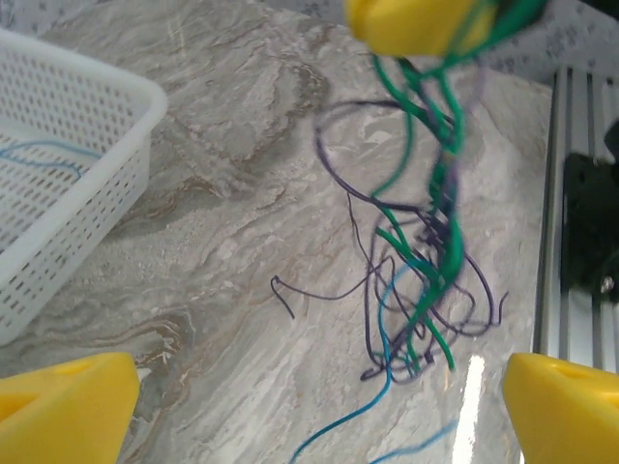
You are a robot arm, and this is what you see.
<question>Depth reading at the marbled counter located at column 222, row 145?
A: 43 millimetres
B: 201 millimetres
C: 93 millimetres
D: 436 millimetres</question>
<answer>D</answer>
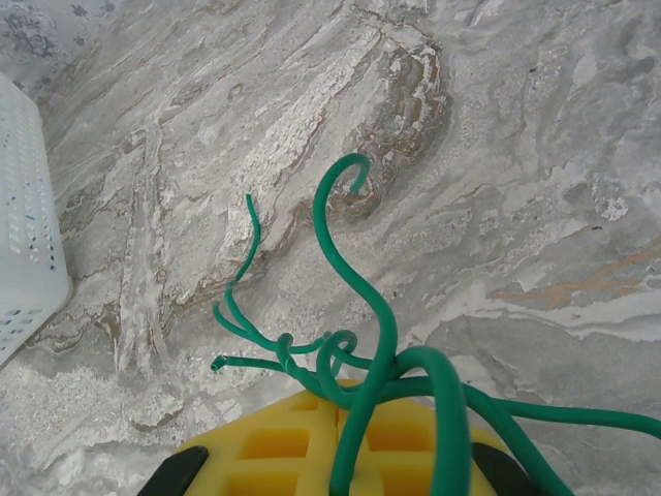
<question>Depth reading at the spot at pixel column 486, row 100?
A: 124 millimetres
B: 185 millimetres</question>
<answer>B</answer>
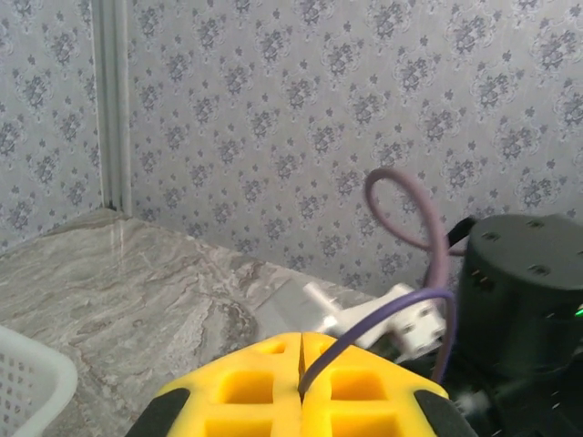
<question>Depth reading at the spot at pixel column 209, row 88?
A: 901 millimetres
B: 639 millimetres</question>
<answer>B</answer>
